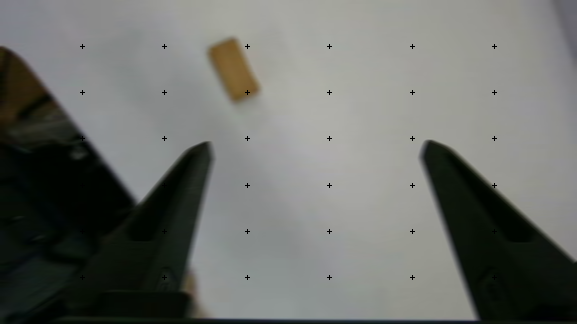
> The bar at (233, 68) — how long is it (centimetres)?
6.6 cm
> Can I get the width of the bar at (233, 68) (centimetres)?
3.6 cm
